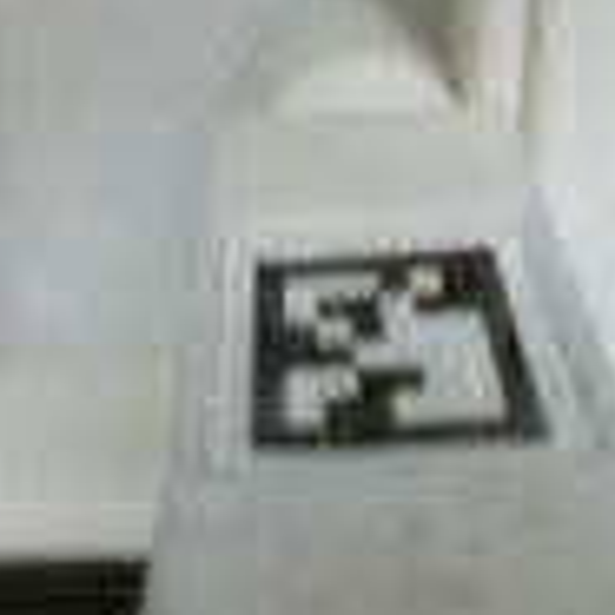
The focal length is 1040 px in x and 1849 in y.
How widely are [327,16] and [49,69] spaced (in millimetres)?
37

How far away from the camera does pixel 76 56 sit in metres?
0.14

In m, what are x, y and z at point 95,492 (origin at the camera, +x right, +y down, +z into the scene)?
(-0.025, 0.012, 0.122)

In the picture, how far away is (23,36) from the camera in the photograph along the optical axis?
0.447ft

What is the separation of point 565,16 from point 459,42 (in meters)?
0.02

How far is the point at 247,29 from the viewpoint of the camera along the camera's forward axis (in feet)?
0.45

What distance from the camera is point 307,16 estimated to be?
13.5 cm

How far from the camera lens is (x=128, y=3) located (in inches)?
5.36

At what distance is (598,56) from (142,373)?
0.07 meters

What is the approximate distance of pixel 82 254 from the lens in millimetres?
142

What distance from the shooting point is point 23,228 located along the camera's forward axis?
5.56 inches

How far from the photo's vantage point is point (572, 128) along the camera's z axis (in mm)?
114

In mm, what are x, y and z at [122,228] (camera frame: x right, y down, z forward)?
(-25, -6, 142)
